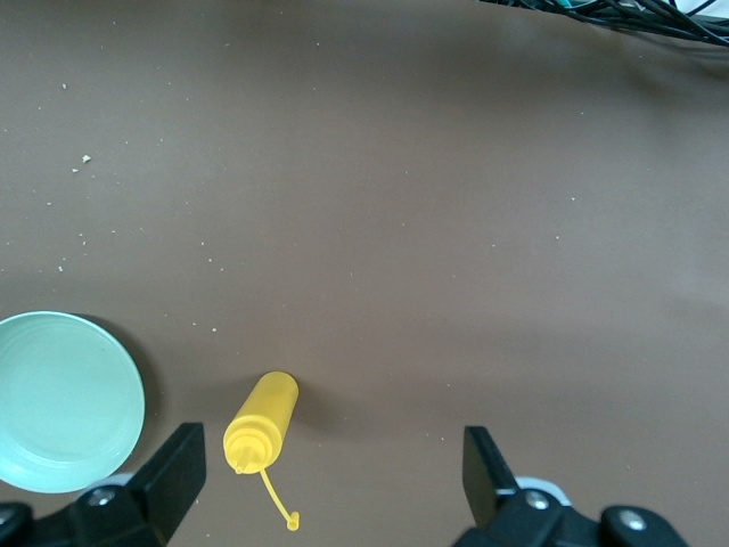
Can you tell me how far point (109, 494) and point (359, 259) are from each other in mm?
388

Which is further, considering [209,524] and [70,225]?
[209,524]

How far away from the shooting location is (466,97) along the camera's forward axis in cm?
47.4

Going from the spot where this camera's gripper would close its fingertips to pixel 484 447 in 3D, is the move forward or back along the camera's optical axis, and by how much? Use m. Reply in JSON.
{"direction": "back", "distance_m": 0.034}

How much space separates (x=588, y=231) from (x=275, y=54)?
392 mm

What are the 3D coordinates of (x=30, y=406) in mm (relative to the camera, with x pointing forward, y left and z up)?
(485, 375, -146)

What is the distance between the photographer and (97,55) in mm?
462

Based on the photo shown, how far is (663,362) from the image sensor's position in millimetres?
503

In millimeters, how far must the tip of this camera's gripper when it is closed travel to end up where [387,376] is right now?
337

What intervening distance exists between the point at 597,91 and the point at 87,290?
1.967 ft

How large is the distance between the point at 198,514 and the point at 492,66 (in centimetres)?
60.1

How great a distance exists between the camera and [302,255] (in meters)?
0.483

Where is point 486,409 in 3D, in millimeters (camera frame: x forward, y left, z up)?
(501, -136, -153)

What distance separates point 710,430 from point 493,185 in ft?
1.264

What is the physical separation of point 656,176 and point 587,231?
0.099 m

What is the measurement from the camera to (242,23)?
1.518 ft

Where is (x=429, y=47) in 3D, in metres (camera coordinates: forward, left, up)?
(0.469, -0.067, 0.244)

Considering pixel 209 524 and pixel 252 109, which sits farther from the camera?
pixel 209 524

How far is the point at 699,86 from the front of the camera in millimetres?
479

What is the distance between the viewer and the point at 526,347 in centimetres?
49.7

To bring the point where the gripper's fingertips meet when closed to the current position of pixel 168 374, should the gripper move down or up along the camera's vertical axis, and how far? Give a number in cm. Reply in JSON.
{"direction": "down", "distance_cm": 5.1}

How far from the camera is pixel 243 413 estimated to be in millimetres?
381

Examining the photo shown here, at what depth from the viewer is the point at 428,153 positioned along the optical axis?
18.80 inches

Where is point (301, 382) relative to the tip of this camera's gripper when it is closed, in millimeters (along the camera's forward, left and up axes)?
(330, 63, -60)

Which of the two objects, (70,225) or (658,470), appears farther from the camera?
(658,470)
